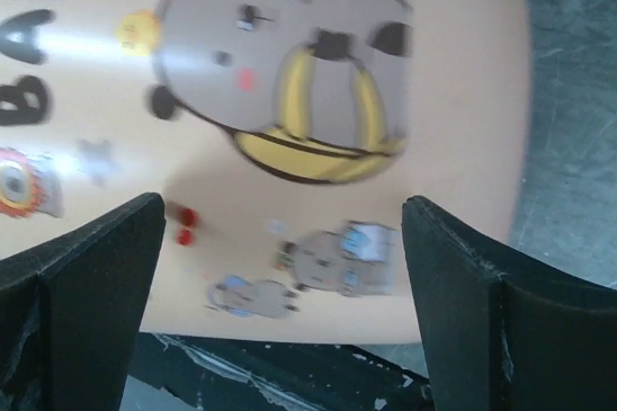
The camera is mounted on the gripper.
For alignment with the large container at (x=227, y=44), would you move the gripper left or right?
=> left
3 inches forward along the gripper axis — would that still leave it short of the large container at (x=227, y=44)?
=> no
